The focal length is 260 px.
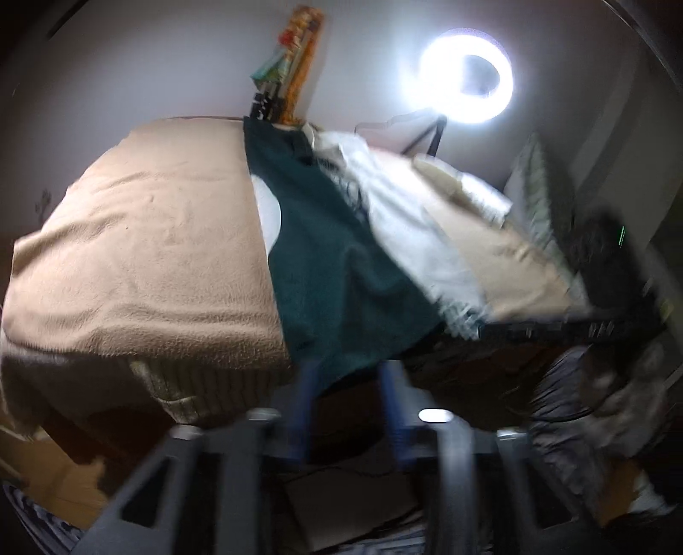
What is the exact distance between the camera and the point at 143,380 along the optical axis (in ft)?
0.370

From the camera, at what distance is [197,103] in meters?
0.442

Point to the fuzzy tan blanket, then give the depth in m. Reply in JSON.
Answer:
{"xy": [140, 256], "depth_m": 0.167}

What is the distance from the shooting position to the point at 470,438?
61 mm

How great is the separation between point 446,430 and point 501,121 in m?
1.071

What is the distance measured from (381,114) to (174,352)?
2.524 ft

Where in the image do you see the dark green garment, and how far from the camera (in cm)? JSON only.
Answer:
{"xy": [337, 274], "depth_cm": 22.4}

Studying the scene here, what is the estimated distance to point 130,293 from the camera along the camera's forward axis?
14.0cm

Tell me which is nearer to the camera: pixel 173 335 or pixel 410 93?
pixel 173 335

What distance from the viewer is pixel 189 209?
21.9cm

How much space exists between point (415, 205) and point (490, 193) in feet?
1.267

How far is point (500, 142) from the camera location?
0.756m

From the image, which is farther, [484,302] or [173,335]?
[484,302]

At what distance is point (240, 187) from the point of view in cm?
27.1

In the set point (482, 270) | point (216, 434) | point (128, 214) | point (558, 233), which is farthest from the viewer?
point (558, 233)

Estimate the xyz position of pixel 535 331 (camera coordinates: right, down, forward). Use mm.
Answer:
(202, 42, 218)

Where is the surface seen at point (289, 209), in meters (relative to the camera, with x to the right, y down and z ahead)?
(-0.059, -0.090, 0.270)

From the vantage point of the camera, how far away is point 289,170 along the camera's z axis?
33.2cm

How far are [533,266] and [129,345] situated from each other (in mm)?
668
